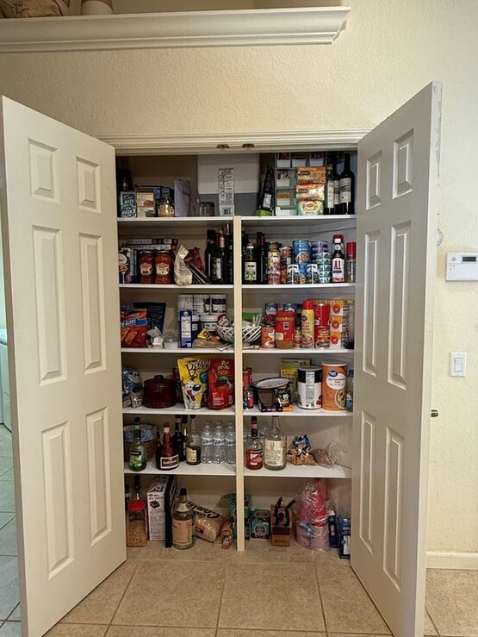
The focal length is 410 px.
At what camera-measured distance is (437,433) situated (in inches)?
77.9

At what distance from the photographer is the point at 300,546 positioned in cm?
221

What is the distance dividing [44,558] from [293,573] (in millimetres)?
1142

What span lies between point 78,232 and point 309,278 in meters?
1.11

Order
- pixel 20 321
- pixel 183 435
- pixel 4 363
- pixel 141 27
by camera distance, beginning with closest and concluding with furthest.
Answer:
pixel 20 321
pixel 141 27
pixel 183 435
pixel 4 363

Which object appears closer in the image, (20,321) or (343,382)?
(20,321)

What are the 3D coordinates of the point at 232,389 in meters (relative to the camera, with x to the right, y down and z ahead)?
(-0.03, 0.39, 2.23)

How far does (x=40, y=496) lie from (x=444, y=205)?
2135 millimetres

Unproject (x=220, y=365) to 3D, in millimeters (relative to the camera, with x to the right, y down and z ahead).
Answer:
(-97, 256, 2214)

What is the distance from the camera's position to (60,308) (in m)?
1.68

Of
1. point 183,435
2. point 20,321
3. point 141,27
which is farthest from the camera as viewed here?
point 183,435

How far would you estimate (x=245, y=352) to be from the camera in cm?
213

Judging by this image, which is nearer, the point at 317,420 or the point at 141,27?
the point at 141,27

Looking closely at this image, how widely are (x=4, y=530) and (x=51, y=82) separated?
96.1 inches

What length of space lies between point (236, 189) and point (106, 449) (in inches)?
57.5

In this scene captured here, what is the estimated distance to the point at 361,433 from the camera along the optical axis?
1919mm

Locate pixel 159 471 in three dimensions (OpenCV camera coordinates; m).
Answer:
(-0.42, 0.82, 2.18)

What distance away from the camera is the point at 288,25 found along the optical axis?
6.03 ft

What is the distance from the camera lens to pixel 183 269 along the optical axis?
6.96ft

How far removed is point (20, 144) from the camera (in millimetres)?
1506

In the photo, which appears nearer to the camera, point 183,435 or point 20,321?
point 20,321

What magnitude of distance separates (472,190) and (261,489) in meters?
1.94

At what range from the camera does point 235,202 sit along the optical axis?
86.6 inches
